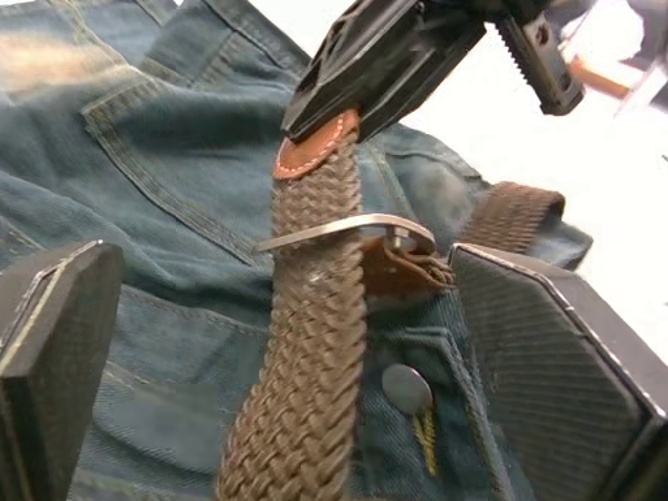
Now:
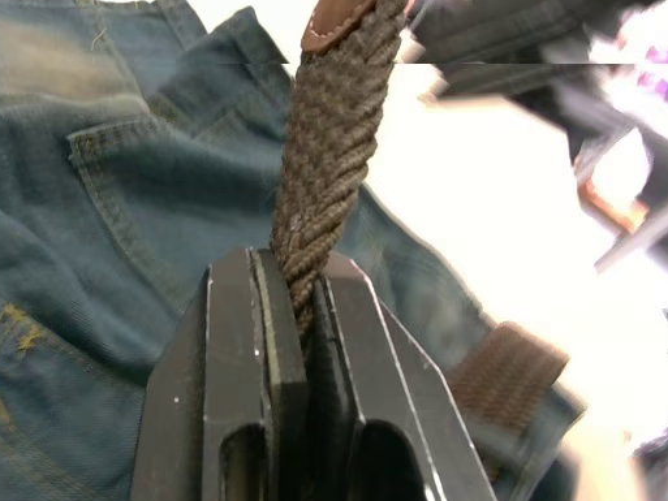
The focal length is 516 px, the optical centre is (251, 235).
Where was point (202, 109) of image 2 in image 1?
[189, 64]
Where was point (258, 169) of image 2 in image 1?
[254, 103]
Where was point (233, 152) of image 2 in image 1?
[228, 95]
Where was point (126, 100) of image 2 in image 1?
[121, 70]
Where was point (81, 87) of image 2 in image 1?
[79, 70]
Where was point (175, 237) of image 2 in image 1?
[195, 179]
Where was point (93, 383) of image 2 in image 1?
[159, 306]
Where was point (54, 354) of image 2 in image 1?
[121, 290]
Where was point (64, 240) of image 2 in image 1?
[103, 200]
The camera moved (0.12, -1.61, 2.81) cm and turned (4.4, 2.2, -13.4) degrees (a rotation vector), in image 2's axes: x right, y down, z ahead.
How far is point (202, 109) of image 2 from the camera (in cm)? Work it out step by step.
Match in image 1: (189, 64)
Lens distortion: small
Without the rotation = (189, 64) rotated by (-4.4, -2.2, 13.4) degrees = (207, 94)
Parallax in y = 94 - 109 = -15 px
Pixels from centre = 94 - 235 = -141 px
Depth = (focal length * move down - pixels from centre * move ahead) / parallax = (516 * (-1.61) - (-141) * 2.81) / (-15) = (-830.76 - (-396.21)) / (-15) = -434.55 / (-15) = 29.0 cm
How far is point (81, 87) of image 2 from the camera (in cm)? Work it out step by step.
Match in image 1: (79, 70)
Lens distortion: small
Without the rotation = (79, 70) rotated by (-4.4, -2.2, 13.4) degrees = (99, 74)
Parallax in x = 99 - 81 = 18 px
Pixels from centre = 99 - 251 = -152 px
Depth = (focal length * move right - pixels from centre * move ahead) / parallax = (516 * 0.12 - (-152) * 2.81) / 18 = (61.92 - (-427.12)) / 18 = 489.04 / 18 = 27.2 cm
